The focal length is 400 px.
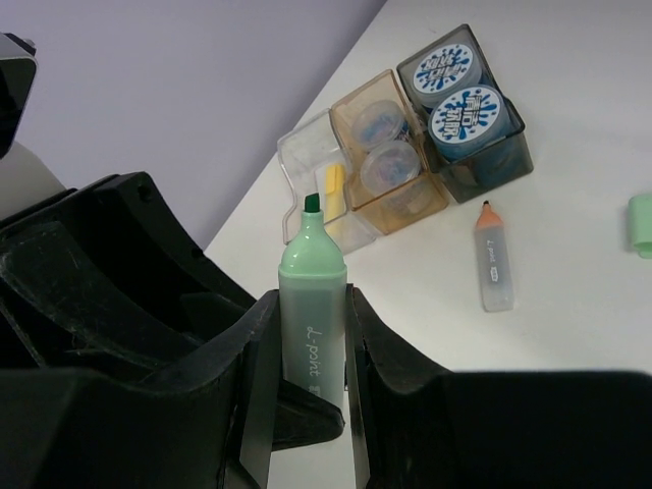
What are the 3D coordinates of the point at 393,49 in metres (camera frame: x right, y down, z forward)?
(0.090, -0.272, 0.549)

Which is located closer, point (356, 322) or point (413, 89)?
point (356, 322)

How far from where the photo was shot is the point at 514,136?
1.033ft

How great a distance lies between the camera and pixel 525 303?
0.318m

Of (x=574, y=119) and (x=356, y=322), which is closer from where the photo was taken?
(x=356, y=322)

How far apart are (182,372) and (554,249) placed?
32.5cm

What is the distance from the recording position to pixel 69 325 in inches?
4.39

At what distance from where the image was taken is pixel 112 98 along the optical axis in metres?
0.478

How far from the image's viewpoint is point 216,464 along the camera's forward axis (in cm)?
6.4

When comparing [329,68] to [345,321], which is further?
[329,68]

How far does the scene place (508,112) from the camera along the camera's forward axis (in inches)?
12.74

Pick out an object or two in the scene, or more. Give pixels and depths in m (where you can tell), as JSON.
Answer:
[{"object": "orange-tipped grey pen", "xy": [493, 265], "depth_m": 0.334}, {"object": "yellow eraser", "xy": [332, 188], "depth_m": 0.478}, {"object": "dark grey box", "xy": [509, 153], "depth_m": 0.334}, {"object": "clear tray", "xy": [295, 143]}, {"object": "pastel green pen", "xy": [314, 306], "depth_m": 0.135}, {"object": "tan tray", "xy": [408, 208], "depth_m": 0.390}]

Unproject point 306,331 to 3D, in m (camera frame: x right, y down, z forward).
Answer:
(-0.007, 0.029, 0.138)

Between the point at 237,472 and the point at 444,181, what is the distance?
0.324 m

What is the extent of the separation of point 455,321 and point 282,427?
23.8 centimetres

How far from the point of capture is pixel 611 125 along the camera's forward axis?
0.337 meters

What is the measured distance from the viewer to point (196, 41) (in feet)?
1.655

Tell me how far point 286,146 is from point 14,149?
0.379 m
